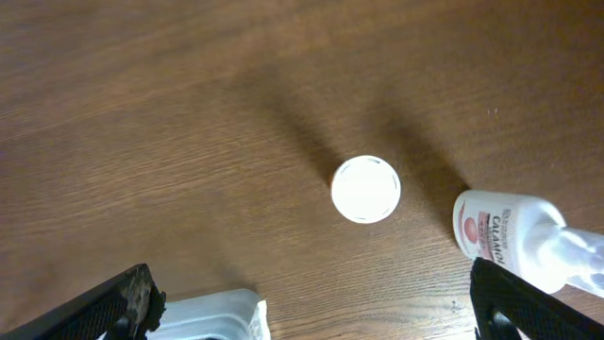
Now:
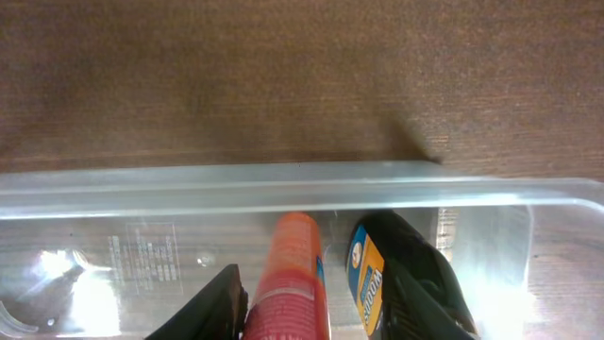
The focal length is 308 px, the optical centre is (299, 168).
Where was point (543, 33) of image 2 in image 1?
[291, 202]
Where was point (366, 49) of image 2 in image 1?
[196, 230]
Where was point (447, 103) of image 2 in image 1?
[249, 251]
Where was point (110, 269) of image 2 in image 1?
out of view
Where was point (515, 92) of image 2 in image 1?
[287, 236]
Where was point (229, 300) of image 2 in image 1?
on the gripper
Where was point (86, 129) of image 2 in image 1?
[52, 303]
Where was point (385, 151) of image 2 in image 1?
[221, 285]
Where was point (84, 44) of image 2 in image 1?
[48, 256]
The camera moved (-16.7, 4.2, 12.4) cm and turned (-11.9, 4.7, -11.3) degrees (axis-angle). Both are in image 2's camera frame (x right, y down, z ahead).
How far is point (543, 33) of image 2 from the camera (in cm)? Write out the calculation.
In image 1: (291, 202)
Lens distortion: small
With the camera's turn undone = (291, 202) rotated by (11.9, -4.7, 11.3) degrees = (265, 133)
Shift in x = 265 - 543 = -278 px
Pixels from centre = 265 - 299 = -34 px
Depth = (focal length * move right - pixels from centre * move ahead) / shift = (308 * (-16.7) - (-34) * 12.4) / (-278) = (-5143.6 - (-421.6)) / (-278) = -4722 / (-278) = 17.0 cm
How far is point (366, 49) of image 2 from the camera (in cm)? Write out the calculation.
In image 1: (196, 230)
Lens distortion: small
With the camera's turn undone = (196, 230) rotated by (11.9, -4.7, 11.3) degrees = (165, 142)
Shift in x = 165 - 366 = -201 px
Pixels from centre = 165 - 299 = -134 px
Depth = (focal length * move right - pixels from centre * move ahead) / shift = (308 * (-16.7) - (-134) * 12.4) / (-201) = (-5143.6 - (-1661.6)) / (-201) = -3482 / (-201) = 17.3 cm
